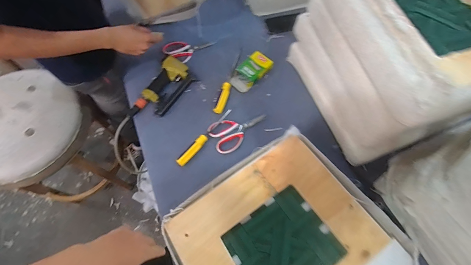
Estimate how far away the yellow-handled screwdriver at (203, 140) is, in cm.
75.5
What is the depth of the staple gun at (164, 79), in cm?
81.7
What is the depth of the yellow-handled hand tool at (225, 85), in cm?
85.4
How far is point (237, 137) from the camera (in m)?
0.767
